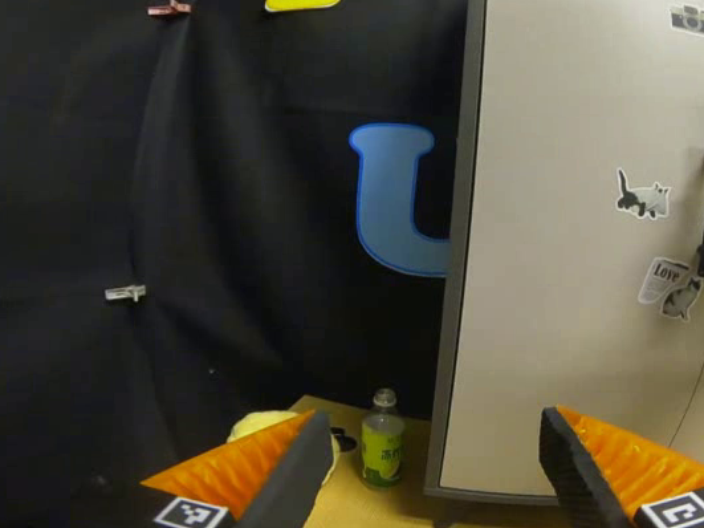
Query: Which has more distance from the camera: the point at (578,495) or the point at (126,321)? Reply in plain English.
Result: Given the point at (126,321) and the point at (578,495), the farther one from the lens is the point at (126,321).
Query: Which has more distance from the camera: the point at (340,389) or the point at (391,228)? Reply in plain English.
Result: Given the point at (391,228) and the point at (340,389), the farther one from the lens is the point at (340,389).
Query: Which has more distance from the camera: the point at (615,55) or the point at (442,340)? Reply in plain English.
Result: Given the point at (442,340) and the point at (615,55), the farther one from the lens is the point at (442,340).
Query: Tell me the distance from the viewpoint to the point at (260,116). Give it in meters. Round it. Reply in plain English.
Result: The camera depth at the point at (260,116) is 0.79 meters.
Query: Based on this photo, what's the distance between the point at (126,321) and the point at (260,116), in meters? Round it. Reply in plain English.
Result: The distance of the point at (126,321) from the point at (260,116) is about 0.58 meters.
Query: I want to know how far the point at (578,495) is from the point at (340,389). Give it in meters. Round it. Reply in plain English.
Result: Measured point to point, the point at (578,495) and the point at (340,389) are 0.87 meters apart.
